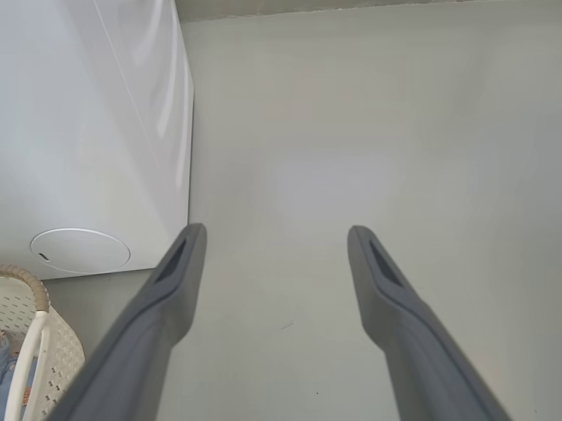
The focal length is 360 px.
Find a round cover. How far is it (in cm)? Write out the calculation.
Location: (81, 251)
Endpoints: (31, 251), (130, 251)
Span in pixels = 130 - 31 = 99 px
Actual span ≈ 10.5 cm
Depth = focal length · actual span / span in pixels = 360 · 10.5 / 99 = 38.2 cm
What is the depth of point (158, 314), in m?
0.069
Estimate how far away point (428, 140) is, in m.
0.606
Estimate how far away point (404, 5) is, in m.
0.940
